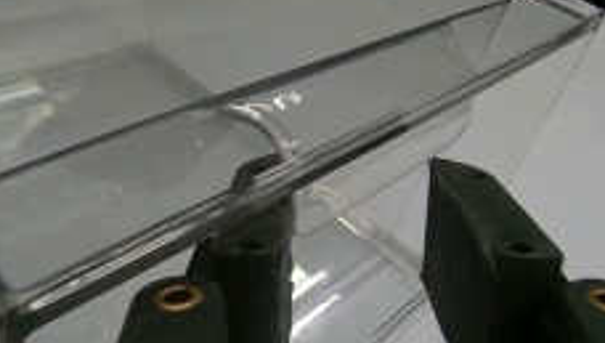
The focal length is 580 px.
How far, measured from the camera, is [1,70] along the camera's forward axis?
26.0cm

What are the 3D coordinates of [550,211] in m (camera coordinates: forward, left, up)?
(0.272, -0.117, -0.019)

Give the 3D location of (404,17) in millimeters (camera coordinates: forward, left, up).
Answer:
(193, -34, 51)

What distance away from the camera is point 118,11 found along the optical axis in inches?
11.30

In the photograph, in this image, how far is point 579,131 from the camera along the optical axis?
1.114ft

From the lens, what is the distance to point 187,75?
290 mm

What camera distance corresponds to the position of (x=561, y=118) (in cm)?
34.6

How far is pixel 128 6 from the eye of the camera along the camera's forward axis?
0.289 metres

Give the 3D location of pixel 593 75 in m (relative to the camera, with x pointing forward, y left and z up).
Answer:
(0.406, -0.205, 0.068)

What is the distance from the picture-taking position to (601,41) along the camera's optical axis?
1.533 ft

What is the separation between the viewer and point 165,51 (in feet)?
0.971

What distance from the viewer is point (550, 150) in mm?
315
